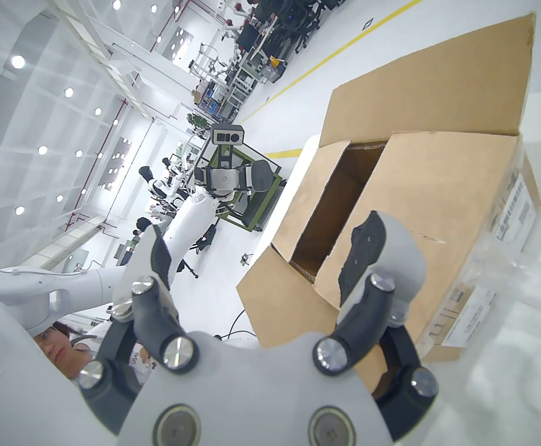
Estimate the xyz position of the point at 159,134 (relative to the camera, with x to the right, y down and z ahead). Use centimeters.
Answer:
(-317.3, -249.9, 607.2)

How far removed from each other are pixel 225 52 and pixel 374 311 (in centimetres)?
705.1

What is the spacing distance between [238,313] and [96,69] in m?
6.158

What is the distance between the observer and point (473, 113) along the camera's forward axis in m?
0.182

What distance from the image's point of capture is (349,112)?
1.153ft

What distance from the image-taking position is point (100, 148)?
18.741 ft

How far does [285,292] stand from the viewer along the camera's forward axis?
1.076ft

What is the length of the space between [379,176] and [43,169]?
248.87 inches

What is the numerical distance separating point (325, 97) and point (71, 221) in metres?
7.253

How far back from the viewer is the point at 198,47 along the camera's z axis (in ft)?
17.771

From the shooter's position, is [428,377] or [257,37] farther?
[257,37]

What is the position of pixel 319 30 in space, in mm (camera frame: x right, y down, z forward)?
(1029, -3392, 3443)

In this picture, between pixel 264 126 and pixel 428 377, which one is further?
pixel 264 126

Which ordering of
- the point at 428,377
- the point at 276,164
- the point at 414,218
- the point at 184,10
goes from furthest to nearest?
the point at 184,10
the point at 276,164
the point at 414,218
the point at 428,377

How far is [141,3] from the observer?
4.181 meters

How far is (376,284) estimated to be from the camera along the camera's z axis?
7.0cm

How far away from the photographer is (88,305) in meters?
0.437
